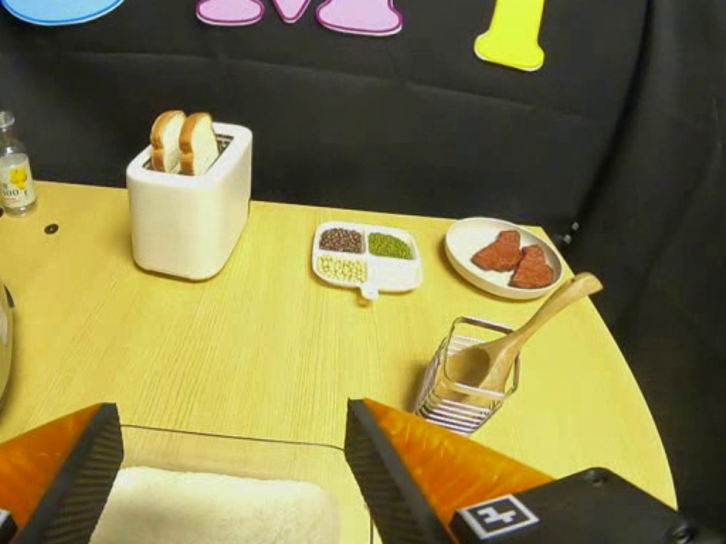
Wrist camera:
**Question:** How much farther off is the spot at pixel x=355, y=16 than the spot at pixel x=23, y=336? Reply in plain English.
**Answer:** The camera's distance to the spot at pixel x=355, y=16 is greater than its distance to the spot at pixel x=23, y=336 by 27.4 cm.

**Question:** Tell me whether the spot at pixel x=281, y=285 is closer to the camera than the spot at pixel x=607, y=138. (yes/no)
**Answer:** yes

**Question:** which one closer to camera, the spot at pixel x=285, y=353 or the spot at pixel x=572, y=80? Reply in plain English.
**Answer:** In the depth comparison of the spot at pixel x=285, y=353 and the spot at pixel x=572, y=80, the closer one is the spot at pixel x=285, y=353.

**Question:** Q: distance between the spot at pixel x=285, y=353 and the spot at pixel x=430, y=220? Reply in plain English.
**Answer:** distance from the spot at pixel x=285, y=353 to the spot at pixel x=430, y=220 is roughly 42.9 cm

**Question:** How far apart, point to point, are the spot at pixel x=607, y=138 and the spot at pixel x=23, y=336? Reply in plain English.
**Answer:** The estimated distance from the spot at pixel x=23, y=336 to the spot at pixel x=607, y=138 is 121.9 cm.

